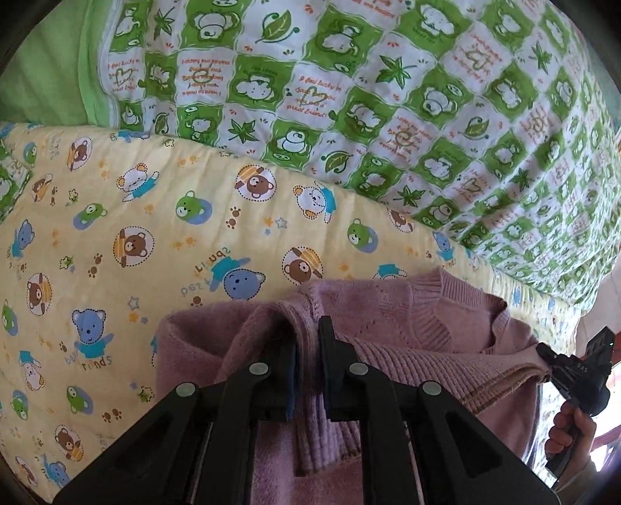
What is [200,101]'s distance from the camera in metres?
0.146

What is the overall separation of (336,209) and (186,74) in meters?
0.171

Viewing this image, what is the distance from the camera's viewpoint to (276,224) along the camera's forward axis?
0.585 ft

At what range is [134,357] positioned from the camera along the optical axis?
11.4 cm

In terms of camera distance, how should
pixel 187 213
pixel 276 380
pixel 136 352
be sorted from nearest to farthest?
pixel 276 380 → pixel 136 352 → pixel 187 213

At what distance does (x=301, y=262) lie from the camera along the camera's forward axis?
17.6 centimetres

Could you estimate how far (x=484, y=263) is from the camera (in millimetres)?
277

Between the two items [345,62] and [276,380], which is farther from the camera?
[345,62]

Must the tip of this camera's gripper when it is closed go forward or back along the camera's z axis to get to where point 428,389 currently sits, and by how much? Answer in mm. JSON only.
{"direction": "back", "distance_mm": 68}

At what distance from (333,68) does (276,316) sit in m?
0.166

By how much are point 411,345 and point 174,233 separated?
0.202 meters

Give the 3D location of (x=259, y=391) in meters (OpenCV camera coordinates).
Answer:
(-0.016, 0.044, 0.069)

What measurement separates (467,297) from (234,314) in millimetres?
234

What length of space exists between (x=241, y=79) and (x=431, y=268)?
0.242m

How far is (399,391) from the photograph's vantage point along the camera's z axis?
6.8 cm

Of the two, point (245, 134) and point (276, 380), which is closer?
point (276, 380)

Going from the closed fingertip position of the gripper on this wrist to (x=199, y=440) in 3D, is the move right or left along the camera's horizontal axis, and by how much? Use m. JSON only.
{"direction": "left", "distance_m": 0.034}

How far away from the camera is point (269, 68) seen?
0.412 feet

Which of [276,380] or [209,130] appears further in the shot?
[209,130]

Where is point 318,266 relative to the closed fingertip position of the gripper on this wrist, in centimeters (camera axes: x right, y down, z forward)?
(0.8, -3.0, 4.9)

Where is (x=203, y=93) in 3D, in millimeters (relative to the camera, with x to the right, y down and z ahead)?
(-83, -131, 140)

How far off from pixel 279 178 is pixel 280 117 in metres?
0.052

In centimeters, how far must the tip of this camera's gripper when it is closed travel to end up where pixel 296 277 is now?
4.7

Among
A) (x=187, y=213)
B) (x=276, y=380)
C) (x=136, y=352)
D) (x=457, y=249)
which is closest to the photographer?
(x=276, y=380)

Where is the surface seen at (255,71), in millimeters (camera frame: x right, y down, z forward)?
(-37, -135, 127)

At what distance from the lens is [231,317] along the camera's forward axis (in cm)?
12.6

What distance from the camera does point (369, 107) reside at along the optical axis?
151 millimetres
